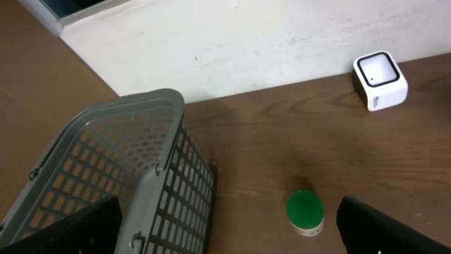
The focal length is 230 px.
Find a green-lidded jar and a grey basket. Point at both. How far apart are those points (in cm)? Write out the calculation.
Green-lidded jar: at (304, 204), depth ≈ 41.6 cm
Grey basket: at (124, 154), depth ≈ 58.1 cm
Difference across the image ≈ 41.0 cm
Depth difference = 58.1 − 41.6 = 16.5 cm
Total distance = √(difference across the image² + depth difference²) = √(41.0² + 16.5²) = 44.2 cm
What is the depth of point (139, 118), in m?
0.485
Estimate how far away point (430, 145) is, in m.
0.474
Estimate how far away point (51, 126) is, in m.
0.588
